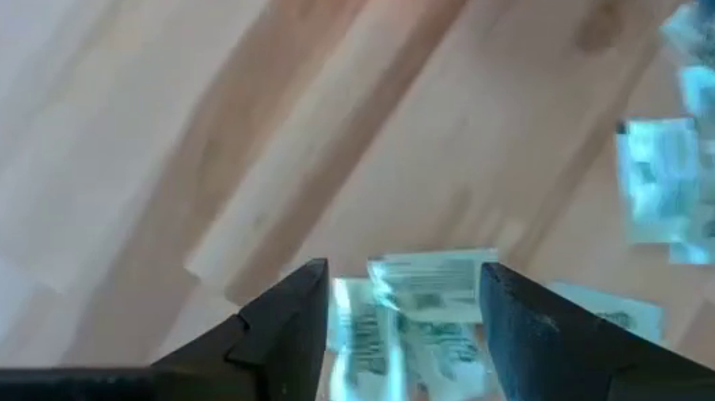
With the photo rotated by one half turn, is the white packet @ x=426, y=281 to the left or right of the pale packet @ x=655, y=142? -> right
Is the pale packet @ x=655, y=142 closer to the image's left edge than to its right edge? -> no
